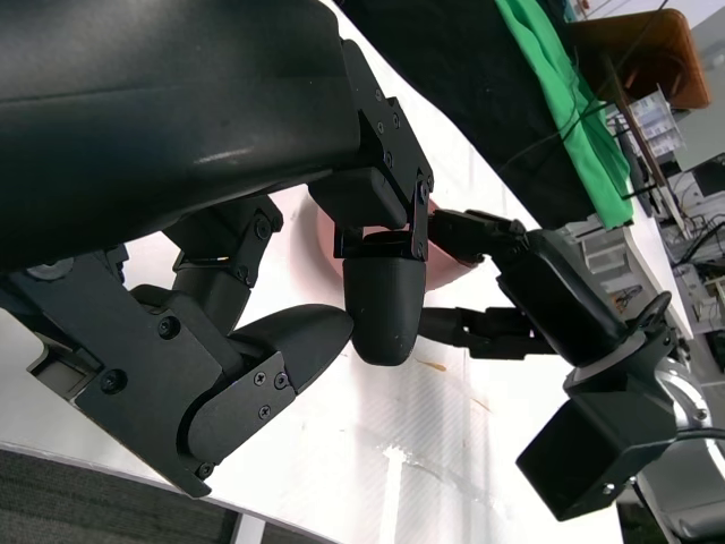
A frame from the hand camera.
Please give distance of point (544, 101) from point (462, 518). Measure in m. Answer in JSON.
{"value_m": 0.757}
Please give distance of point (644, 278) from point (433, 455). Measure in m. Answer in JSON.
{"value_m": 1.190}
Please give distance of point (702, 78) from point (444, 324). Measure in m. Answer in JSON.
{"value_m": 1.045}
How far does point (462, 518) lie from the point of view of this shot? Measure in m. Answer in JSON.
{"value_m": 0.358}
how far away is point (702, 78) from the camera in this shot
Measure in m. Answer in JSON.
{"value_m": 0.966}
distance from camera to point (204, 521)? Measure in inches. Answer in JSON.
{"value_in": 30.8}
